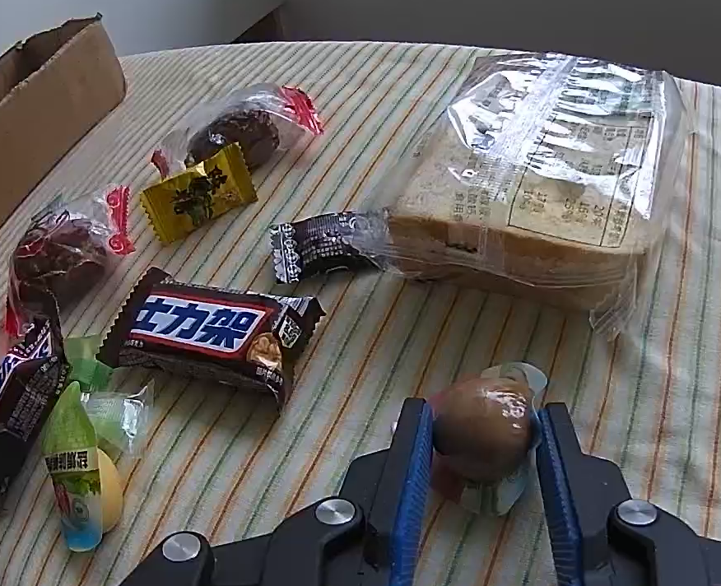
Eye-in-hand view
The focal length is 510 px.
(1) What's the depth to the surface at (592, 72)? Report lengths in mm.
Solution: 164
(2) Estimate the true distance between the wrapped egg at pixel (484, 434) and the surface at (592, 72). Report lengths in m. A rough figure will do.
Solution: 0.14
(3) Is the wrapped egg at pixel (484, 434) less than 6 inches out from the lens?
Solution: Yes
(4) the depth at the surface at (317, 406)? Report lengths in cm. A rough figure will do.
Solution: 15
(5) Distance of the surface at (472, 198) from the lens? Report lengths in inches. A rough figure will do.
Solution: 5
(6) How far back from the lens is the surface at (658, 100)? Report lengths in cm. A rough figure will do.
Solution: 14
